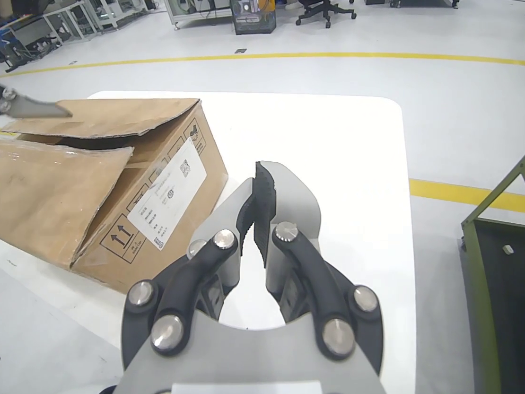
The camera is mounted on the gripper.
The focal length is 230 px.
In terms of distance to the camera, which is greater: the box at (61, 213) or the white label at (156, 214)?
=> The white label
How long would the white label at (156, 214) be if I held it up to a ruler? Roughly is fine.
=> Approx. 12 centimeters
